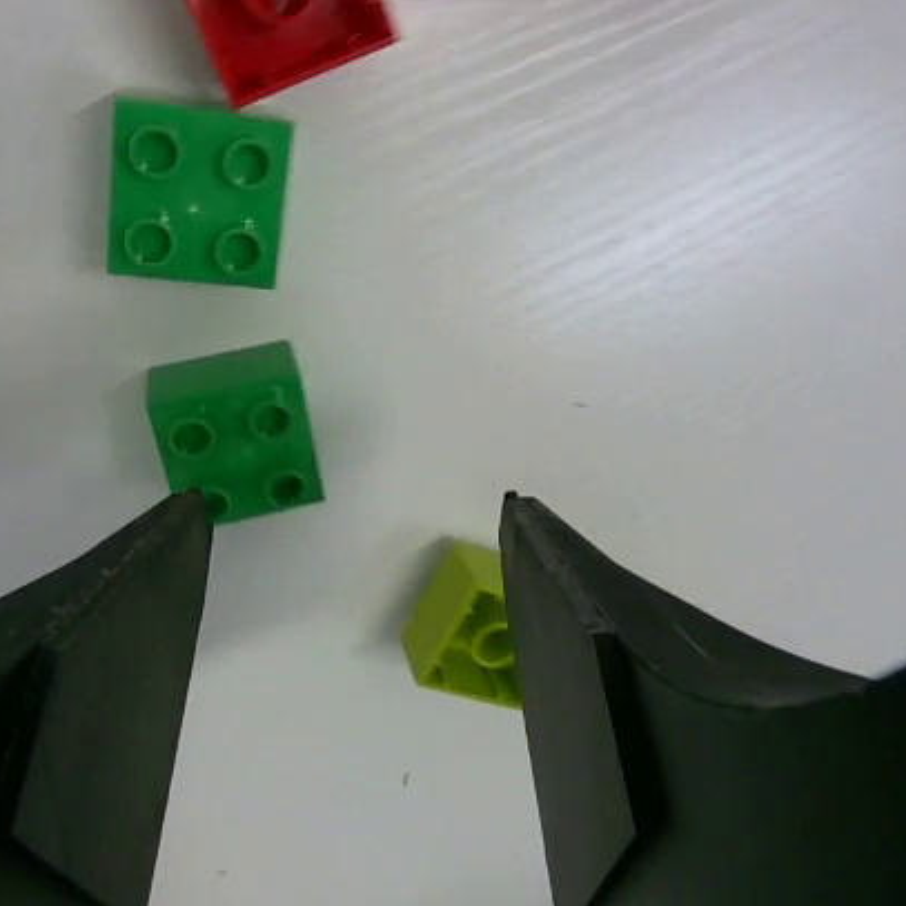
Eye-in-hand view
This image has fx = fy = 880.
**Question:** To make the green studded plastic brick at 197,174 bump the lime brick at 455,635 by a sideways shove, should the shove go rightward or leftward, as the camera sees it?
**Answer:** Rightward.

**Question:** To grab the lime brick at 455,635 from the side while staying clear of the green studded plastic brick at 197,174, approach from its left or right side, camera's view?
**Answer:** Right.

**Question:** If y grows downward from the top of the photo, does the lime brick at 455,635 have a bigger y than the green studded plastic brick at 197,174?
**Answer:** Yes.

